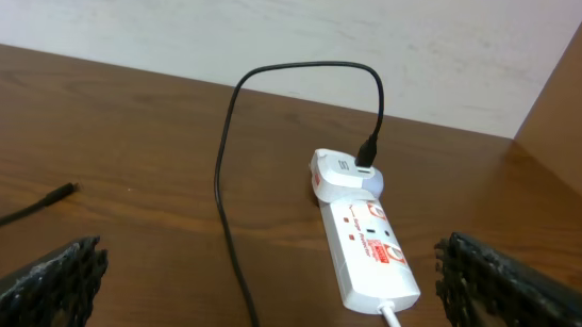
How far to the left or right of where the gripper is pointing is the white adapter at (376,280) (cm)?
About 9.2 centimeters to the right, I think.
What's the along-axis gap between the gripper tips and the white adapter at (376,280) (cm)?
13.9 centimeters.
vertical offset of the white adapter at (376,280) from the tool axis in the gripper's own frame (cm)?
Shift 15.0 centimeters down.
